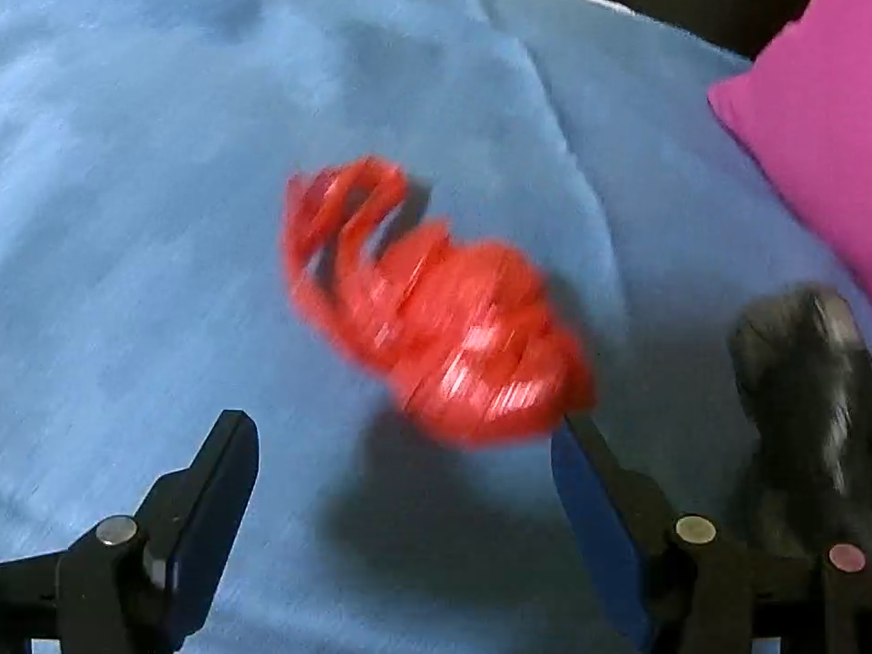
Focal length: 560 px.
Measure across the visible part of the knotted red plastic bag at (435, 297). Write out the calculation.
Actual span ≈ 5.5 cm
Endpoints: (369, 368), (490, 240)
Span in pixels = √((490 - 369)² + (368 - 240)²) = 176 px
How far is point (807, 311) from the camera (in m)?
0.14
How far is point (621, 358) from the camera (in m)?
0.21
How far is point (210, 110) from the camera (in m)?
0.24
